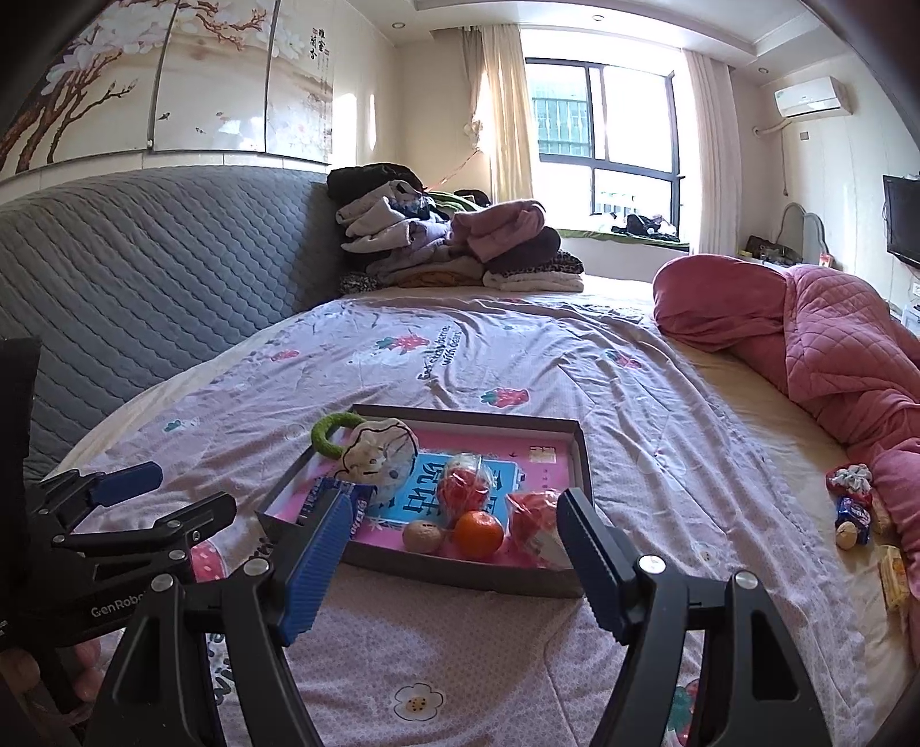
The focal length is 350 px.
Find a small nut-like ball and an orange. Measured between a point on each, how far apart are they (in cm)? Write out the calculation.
Small nut-like ball: at (423, 538), depth ≈ 26.9 cm
Orange: at (477, 532), depth ≈ 26.8 cm
Difference in the image plane ≈ 4.4 cm
Depth difference = 26.9 − 26.8 = 0.1 cm
Straight-line distance = √(difference in the image plane² + depth difference²) = √(4.4² + 0.1²) = 4.4 cm
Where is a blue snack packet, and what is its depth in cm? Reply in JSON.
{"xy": [359, 493], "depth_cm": 30.1}
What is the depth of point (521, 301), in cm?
101.2
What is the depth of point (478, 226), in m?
1.219
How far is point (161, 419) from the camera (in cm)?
46.0
